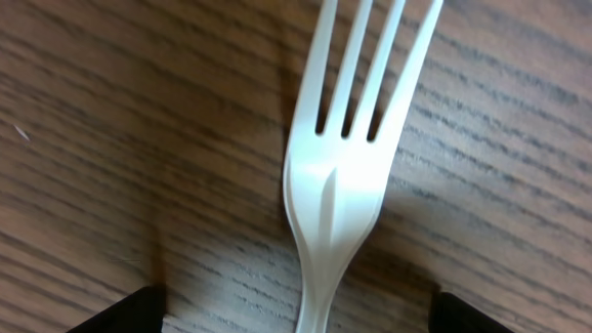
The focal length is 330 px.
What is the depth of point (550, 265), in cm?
9.4
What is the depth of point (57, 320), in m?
0.101
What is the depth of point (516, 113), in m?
0.084
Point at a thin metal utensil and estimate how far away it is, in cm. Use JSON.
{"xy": [336, 167], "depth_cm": 8.7}
